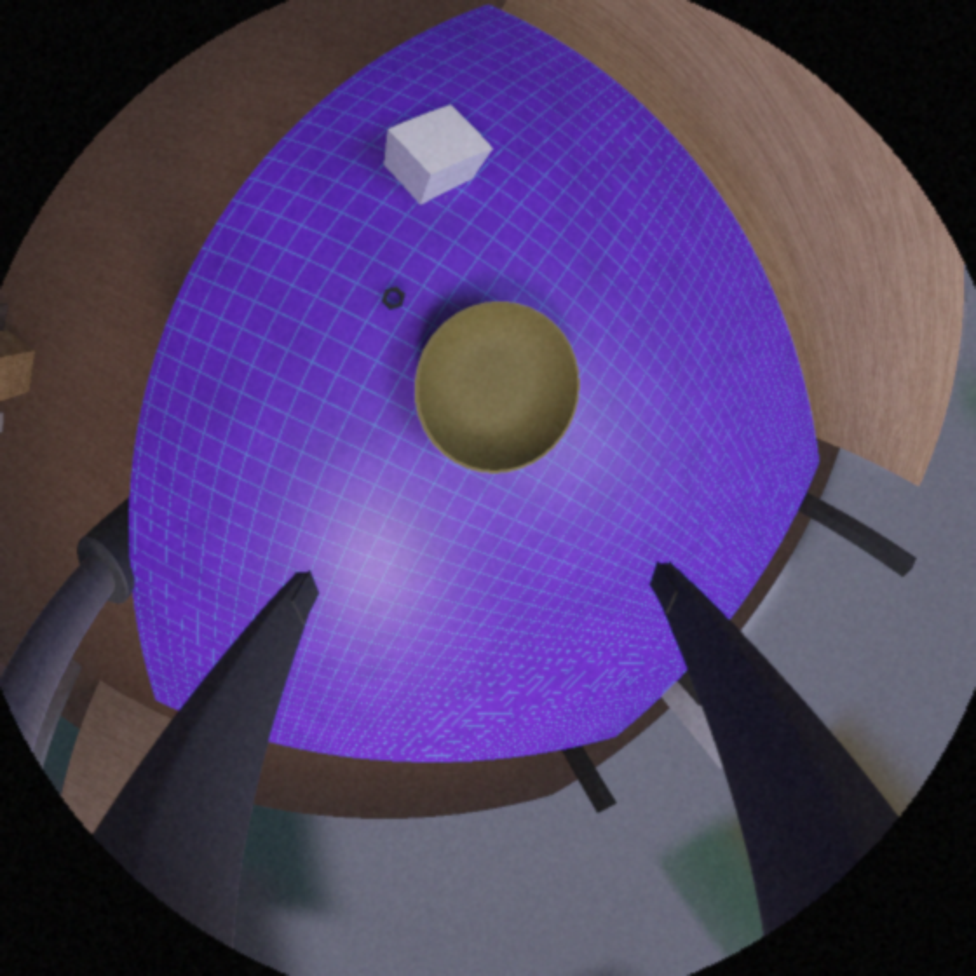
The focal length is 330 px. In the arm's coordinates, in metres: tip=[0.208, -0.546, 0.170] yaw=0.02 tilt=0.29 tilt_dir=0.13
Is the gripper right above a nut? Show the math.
Nut: at (387, 293)
Going straight down, the gripper lands at: (413, 433)
Offset right in the image ≈ -0.015 m
Offset up in the image ≈ 0.111 m
Image right, in the arm's axes = (cos(yaw), sin(yaw)) = (cos(0.02), sin(0.02)) = (1.000, 0.020)
Image up, in the arm's axes = (-sin(yaw), cos(yaw)) = (-0.020, 1.000)
Move = offset right × image right + offset up × image up = -0.015 × (1.000, 0.020) + 0.111 × (-0.020, 1.000) = (-0.017, 0.111) m
Goal = tip + move = (0.208, -0.546) + (-0.017, 0.111) = (0.191, -0.435) m
Distance to move = √((-0.017)² + 0.111²) = 0.112 m
Lined up (within 0.02 m)? 0.112 ≥ 0.02, so no
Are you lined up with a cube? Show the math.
Cube: at (434, 152)
Going straight down, the gripper lands at: (413, 433)
Offset right in the image ≈ 0.012 m
Offset up in the image ≈ 0.210 m
Image right, in the arm's axes = (cos(yaw), sin(yaw)) = (cos(0.02), sin(0.02)) = (1.000, 0.020)
Image up, in the arm's axes = (-sin(yaw), cos(yaw)) = (-0.020, 1.000)
Move = offset right × image right + offset up × image up = 0.012 × (1.000, 0.020) + 0.210 × (-0.020, 1.000) = (0.008, 0.210) m
Goal = tip + move = (0.208, -0.546) + (0.008, 0.210) = (0.216, -0.336) m
Distance to move = √(0.008² + 0.210²) = 0.210 m
Lined up (within 0.02 m)? 0.210 ≥ 0.02, so no
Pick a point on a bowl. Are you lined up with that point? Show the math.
Bowl: at (497, 387)
Going straight down, the gripper lands at: (413, 433)
Offset right in the image ≈ 0.070 m
Offset up in the image ≈ 0.034 m
Image right, in the arm's axes = (cos(yaw), sin(yaw)) = (cos(0.02), sin(0.02)) = (1.000, 0.020)
Image up, in the arm's axes = (-sin(yaw), cos(yaw)) = (-0.020, 1.000)
Move = offset right × image right + offset up × image up = 0.070 × (1.000, 0.020) + 0.034 × (-0.020, 1.000) = (0.069, 0.035) m
Goal = tip + move = (0.208, -0.546) + (0.069, 0.035) = (0.277, -0.511) m
Distance to move = √(0.069² + 0.035²) = 0.077 m
Lined up (within 0.02 m)? 0.077 ≥ 0.02, so no
